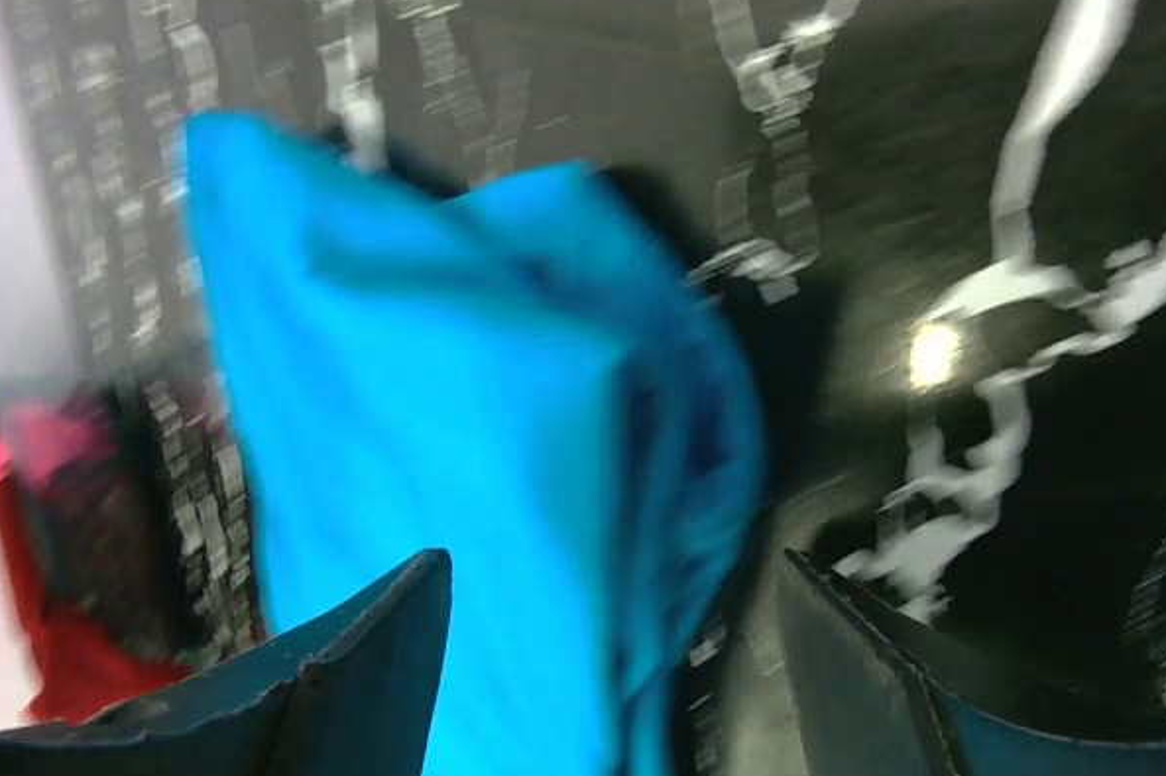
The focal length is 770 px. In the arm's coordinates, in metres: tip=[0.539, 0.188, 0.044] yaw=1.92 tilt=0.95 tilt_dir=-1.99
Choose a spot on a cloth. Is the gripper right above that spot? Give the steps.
Cloth: pixel (486, 372)
Spot straight below the gripper: (610, 568)
Gap right in the image ≈ -0.027 m
Gap up in the image ≈ 0.036 m
Image right, in the arm's axes = (cos(yaw), sin(yaw)) = (cos(1.92), sin(1.92)) = (-0.342, 0.940)
Image up, in the arm's axes = (-sin(yaw), cos(yaw)) = (-0.940, -0.342)
Move = gap right · image right + gap up · image up = -0.027 · (-0.342, 0.940) + 0.036 · (-0.940, -0.342) = (-0.025, -0.038) m
New position = tip + move = (0.539, 0.188) + (-0.025, -0.038) = (0.514, 0.150) m
Length of the move = √((-0.025)² + (-0.038)²) = 0.045 m
Lined up (within 0.02 m)? 0.045 ≥ 0.02, so no
